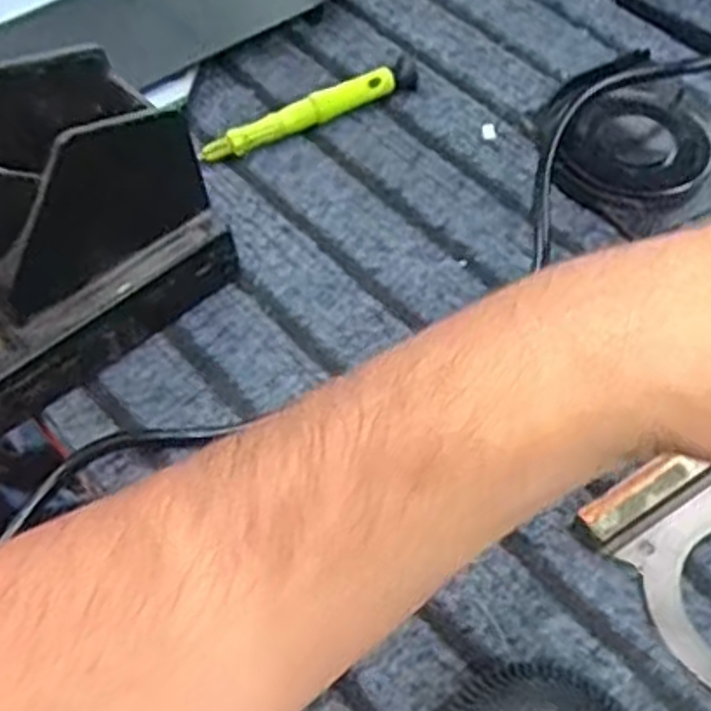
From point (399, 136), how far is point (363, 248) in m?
0.06

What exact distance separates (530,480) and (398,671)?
104mm

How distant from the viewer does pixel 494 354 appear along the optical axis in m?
0.20

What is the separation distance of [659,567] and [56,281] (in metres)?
0.21

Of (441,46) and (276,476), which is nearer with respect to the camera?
(276,476)

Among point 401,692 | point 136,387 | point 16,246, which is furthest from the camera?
point 136,387

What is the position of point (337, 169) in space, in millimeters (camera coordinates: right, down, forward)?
(-8, -76, 408)

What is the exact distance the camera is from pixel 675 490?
308 millimetres

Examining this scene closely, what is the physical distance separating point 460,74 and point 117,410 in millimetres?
222

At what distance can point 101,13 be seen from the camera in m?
0.45

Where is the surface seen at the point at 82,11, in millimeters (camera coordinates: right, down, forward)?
(-125, -156, 449)

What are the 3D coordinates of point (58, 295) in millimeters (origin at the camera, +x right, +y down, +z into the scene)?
(-100, -20, 321)

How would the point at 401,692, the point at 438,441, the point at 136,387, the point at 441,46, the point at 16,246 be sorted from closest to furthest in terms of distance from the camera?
the point at 438,441 → the point at 401,692 → the point at 16,246 → the point at 136,387 → the point at 441,46

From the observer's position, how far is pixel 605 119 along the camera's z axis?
410mm

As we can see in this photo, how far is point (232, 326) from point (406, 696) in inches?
5.87

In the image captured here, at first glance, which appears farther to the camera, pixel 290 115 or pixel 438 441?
pixel 290 115

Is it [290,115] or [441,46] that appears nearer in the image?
[290,115]

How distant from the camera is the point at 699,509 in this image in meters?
0.31

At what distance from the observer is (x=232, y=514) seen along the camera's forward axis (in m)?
0.20

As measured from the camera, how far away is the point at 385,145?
16.39 inches

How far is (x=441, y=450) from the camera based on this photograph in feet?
0.64

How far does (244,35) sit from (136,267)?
16.1 centimetres

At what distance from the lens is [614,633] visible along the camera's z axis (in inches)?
11.33
